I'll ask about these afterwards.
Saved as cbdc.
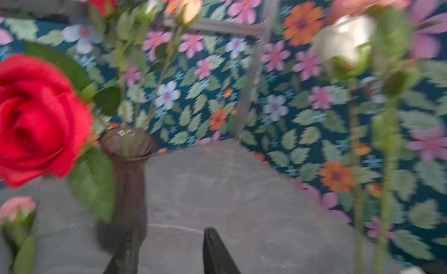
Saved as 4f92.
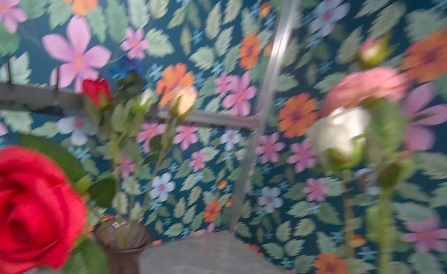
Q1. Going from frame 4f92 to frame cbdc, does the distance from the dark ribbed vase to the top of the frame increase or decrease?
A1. Decrease

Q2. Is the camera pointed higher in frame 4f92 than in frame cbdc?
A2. Yes

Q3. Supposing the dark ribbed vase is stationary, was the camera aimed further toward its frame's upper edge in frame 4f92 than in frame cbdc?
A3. Yes

